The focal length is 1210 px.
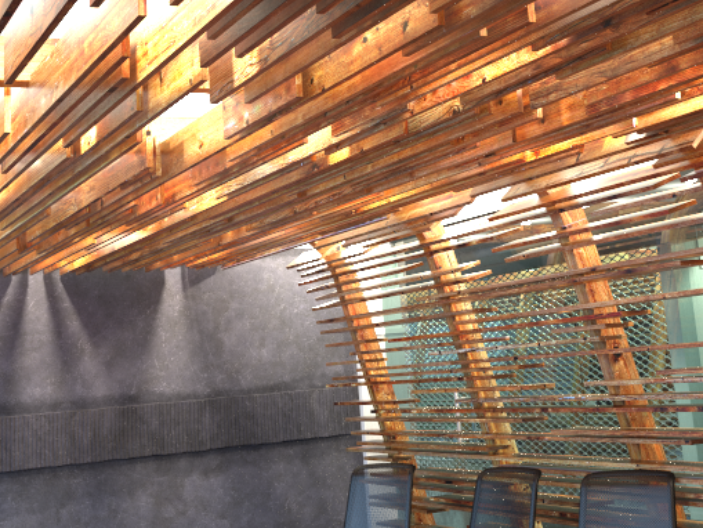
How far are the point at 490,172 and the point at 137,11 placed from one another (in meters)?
3.69

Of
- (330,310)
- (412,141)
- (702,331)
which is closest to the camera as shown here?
(412,141)

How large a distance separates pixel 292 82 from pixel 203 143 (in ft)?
4.04

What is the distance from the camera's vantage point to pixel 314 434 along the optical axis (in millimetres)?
11842

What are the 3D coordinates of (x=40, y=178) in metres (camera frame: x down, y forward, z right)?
(-0.41, 5.85, -1.48)

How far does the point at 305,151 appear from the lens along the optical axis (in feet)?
19.0

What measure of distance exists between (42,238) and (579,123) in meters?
4.18

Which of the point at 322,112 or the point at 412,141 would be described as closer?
the point at 322,112

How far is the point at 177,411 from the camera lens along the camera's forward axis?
1130cm

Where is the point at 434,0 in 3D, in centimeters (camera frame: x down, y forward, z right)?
(-77, 349, 24)

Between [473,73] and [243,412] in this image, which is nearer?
[473,73]

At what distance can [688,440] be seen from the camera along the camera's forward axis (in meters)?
6.69

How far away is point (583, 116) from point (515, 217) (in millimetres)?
2270

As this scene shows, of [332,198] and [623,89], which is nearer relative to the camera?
[623,89]

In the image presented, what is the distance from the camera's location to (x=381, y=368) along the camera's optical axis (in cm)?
968

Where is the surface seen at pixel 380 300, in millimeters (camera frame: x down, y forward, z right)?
(350, 12218, 293)

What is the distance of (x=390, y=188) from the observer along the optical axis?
281 inches

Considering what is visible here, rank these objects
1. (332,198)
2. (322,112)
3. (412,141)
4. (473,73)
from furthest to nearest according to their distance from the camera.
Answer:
(332,198)
(412,141)
(322,112)
(473,73)

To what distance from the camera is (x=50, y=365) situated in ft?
35.7

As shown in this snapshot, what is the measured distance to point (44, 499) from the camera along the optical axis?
10.8 meters

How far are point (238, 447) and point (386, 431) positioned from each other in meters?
2.03

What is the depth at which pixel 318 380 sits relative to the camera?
11938 mm

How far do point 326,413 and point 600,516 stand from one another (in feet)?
17.0
